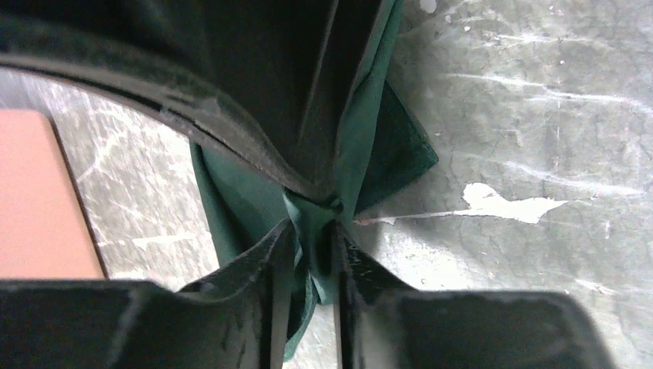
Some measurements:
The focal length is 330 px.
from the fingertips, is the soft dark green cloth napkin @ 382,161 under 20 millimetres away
no
